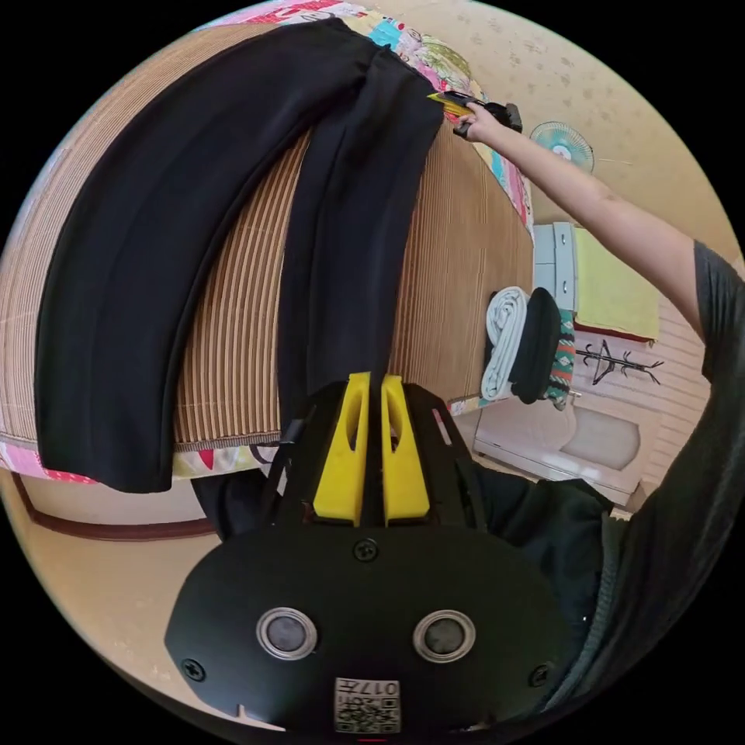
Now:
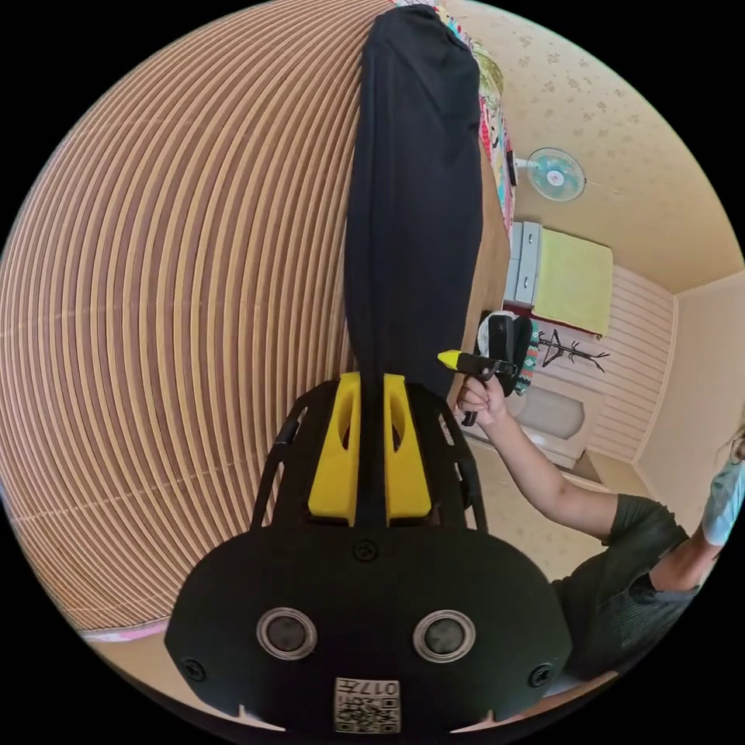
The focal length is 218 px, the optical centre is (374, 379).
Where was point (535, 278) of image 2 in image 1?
[574, 281]
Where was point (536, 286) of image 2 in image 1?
[577, 290]
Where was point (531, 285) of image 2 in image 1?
[570, 289]
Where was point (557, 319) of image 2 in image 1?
[604, 326]
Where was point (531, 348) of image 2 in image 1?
[564, 341]
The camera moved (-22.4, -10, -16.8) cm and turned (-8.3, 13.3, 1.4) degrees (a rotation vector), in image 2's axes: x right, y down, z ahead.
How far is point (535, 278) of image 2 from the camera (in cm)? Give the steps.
In image 1: (574, 281)
Lens distortion: too large to triangulate
Depth by eye: about 174.9 cm
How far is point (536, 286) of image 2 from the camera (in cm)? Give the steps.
In image 1: (577, 290)
Lens distortion: too large to triangulate
Depth by eye: about 176.5 cm
